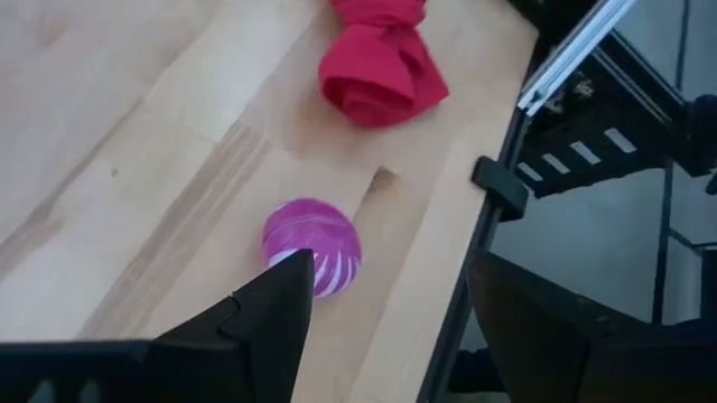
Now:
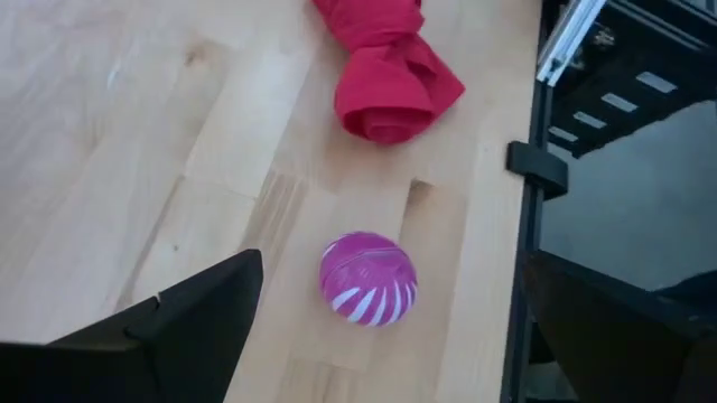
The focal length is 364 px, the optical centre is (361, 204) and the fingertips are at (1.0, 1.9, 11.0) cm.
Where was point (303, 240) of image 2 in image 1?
[256, 195]
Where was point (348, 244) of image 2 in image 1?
[300, 207]
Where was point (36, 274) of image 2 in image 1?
out of view
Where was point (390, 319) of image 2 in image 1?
[325, 290]
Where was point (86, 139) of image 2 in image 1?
[43, 35]
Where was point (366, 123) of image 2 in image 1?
[346, 96]
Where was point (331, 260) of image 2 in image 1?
[278, 218]
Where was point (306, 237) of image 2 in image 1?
[259, 193]
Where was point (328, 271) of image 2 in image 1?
[273, 228]
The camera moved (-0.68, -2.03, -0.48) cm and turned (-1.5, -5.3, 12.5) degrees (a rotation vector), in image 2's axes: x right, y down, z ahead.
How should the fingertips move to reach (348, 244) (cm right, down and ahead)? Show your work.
Match in image 1: (300, 207)
Lens distortion: small
With the camera's turn undone = (300, 207) rotated by (1.5, 5.3, -12.5) degrees = (335, 207)
Shift in y = 207 − 244 = -37 px
Pixels from centre = 207 − 204 = 3 px
Depth = (focal length × move down − pixels from centre × move ahead) / shift = (364 × (-2.03) − 3 × (-0.48)) / (-37) = (-738.92 − (-1.44)) / (-37) = -737.48 / (-37) = 19.9 cm
Right of the camera = (x − centre x) × depth / focal length = (348 − 361) × 19.9 / 364 = -0.7 cm
Down from the camera = (y − centre y) × depth / focal length = (244 − 204) × 19.9 / 364 = 2.2 cm
From the fingertips = (right, down, depth) − fingertips = (-0.7, 2.2, 19.9) − (1.0, 1.9, 11.0) = (-1.7, 0.3, 8.9) cm
Would closing now pinch that exact spot? no
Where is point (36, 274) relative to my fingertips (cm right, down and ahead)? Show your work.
Match in image 1: out of view, so can't triangulate
Estimated depth ≈ 18.0 cm
Right of the camera ≈ -16.3 cm
Down from the camera ≈ 3.5 cm
From the fingertips = (right, down, depth) − fingertips = (-16.3, 3.5, 18.0) − (1.0, 1.9, 11.0) = (-17.3, 1.6, 7.0) cm
Would closing now pinch that exact spot? no
